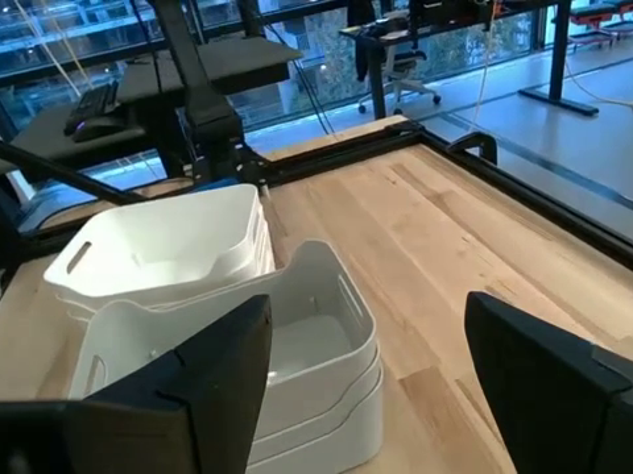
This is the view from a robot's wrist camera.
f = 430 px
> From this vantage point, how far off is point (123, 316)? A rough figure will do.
0.35m
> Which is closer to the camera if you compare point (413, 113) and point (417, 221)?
Point (417, 221)
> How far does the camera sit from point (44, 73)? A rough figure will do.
3.18m
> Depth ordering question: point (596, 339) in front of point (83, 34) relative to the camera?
Yep
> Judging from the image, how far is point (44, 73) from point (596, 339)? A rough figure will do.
3.82m
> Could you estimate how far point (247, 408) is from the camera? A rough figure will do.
0.08m
